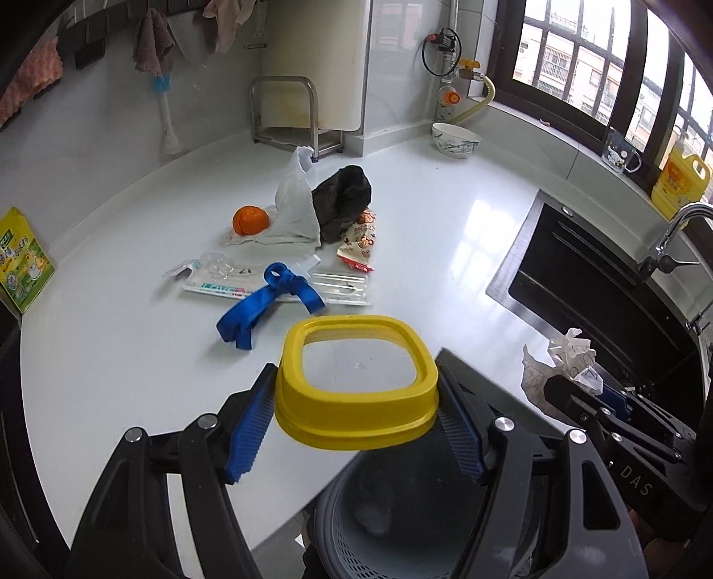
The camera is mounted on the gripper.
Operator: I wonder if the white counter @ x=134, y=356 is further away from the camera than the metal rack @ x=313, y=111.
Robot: no
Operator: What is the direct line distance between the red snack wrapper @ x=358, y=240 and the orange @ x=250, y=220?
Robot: 136 mm
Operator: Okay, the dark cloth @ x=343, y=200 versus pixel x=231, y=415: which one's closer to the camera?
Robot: pixel x=231, y=415
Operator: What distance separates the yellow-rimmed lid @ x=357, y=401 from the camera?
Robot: 85 mm
